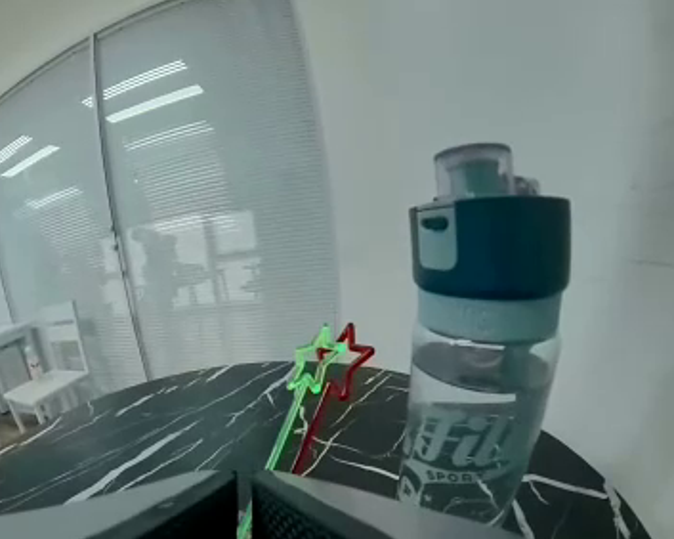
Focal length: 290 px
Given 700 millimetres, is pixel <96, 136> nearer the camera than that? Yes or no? no
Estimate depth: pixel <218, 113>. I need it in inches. Its depth is about 48.0 inches.
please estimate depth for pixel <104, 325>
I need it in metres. 1.251 metres.
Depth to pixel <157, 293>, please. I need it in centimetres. Somewhere near 127.5 centimetres.
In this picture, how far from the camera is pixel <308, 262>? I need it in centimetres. That's 131.2 centimetres.
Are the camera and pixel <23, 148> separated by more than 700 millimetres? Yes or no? yes
